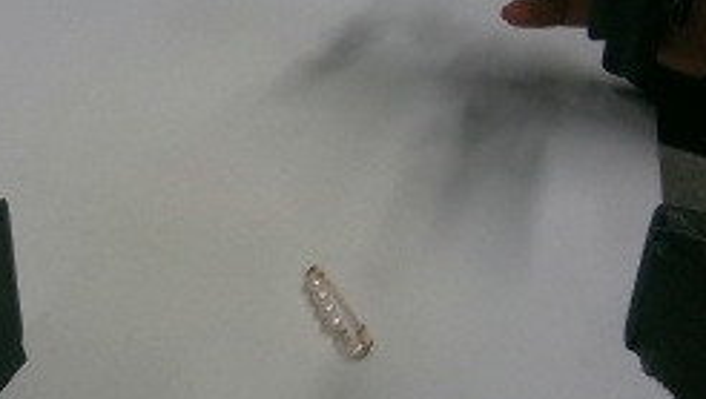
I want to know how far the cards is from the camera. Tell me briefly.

No cards in view, so I can't say.

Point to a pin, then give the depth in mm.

(337, 314), 210 mm

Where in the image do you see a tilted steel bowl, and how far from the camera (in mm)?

I don't see any tilted steel bowl in this image.

